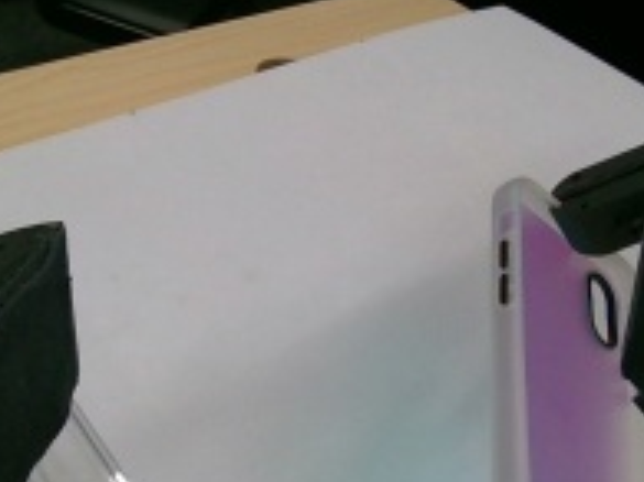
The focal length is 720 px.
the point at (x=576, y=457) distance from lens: 19.0 centimetres
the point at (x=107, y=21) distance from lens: 95.7 centimetres
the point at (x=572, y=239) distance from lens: 24.6 centimetres
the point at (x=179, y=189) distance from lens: 38.9 centimetres
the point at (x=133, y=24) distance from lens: 94.9 centimetres
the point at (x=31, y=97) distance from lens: 45.4 centimetres
